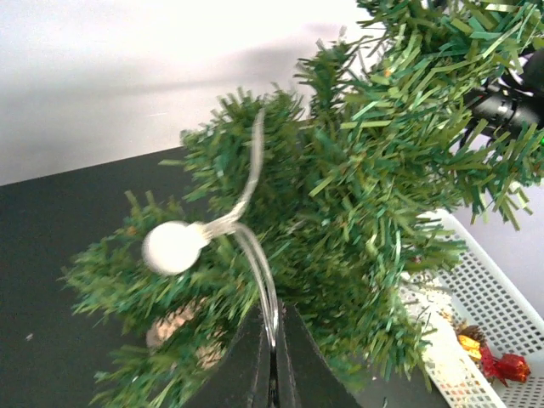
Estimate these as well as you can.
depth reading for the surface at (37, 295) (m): 0.349
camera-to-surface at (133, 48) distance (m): 0.363
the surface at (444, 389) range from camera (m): 0.502
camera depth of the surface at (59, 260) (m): 0.379
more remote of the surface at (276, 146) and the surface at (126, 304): surface at (126, 304)
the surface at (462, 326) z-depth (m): 0.607
